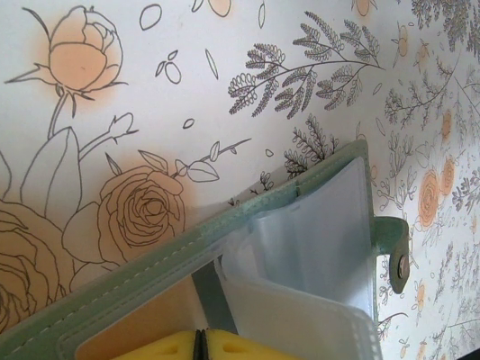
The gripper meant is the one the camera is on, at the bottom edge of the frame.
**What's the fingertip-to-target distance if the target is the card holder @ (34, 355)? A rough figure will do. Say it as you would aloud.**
Forty-one millimetres.

